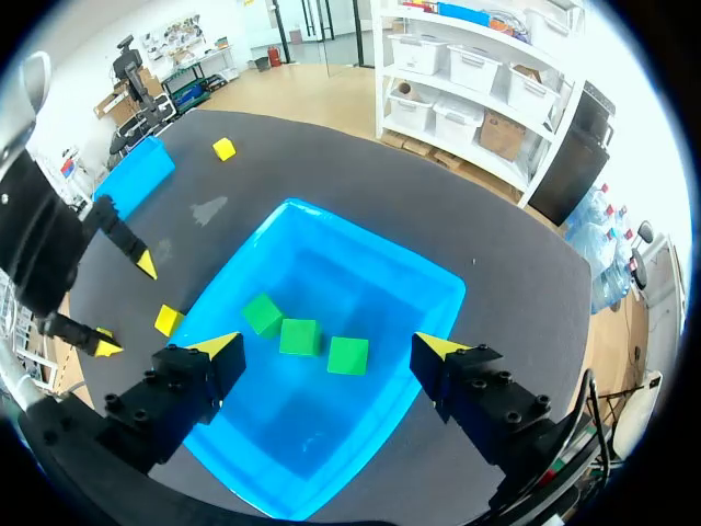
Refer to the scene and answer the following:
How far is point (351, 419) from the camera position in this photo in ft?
0.55

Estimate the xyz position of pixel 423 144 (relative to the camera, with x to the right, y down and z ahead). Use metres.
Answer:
(0.582, -0.752, 1.353)

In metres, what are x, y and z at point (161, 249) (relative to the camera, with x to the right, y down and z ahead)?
(-0.279, -0.010, 0.292)

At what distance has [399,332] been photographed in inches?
7.91

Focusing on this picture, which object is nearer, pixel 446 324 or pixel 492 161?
pixel 446 324

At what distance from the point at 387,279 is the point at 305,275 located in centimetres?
8.6

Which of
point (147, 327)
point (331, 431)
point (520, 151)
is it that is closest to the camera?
point (331, 431)

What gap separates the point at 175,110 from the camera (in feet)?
7.48

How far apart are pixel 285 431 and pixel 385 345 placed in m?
0.12

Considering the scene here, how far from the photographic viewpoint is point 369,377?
0.18 m

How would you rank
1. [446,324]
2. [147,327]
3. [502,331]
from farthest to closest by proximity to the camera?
[147,327]
[502,331]
[446,324]

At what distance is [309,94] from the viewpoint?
6.616 ft

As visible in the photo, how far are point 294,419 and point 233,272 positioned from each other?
14.3 cm

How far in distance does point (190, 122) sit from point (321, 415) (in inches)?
31.80

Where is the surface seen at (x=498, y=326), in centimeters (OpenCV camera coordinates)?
(17.1, 7.4, 19.3)

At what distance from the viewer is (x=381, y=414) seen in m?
0.14

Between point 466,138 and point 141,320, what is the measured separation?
5.063ft

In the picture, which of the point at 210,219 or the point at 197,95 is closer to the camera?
the point at 210,219

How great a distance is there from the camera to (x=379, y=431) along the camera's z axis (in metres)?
0.11

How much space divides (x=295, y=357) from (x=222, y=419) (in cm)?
10.7

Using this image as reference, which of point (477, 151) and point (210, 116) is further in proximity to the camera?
point (477, 151)

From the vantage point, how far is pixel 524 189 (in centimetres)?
100.1

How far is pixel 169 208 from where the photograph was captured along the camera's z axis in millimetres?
337
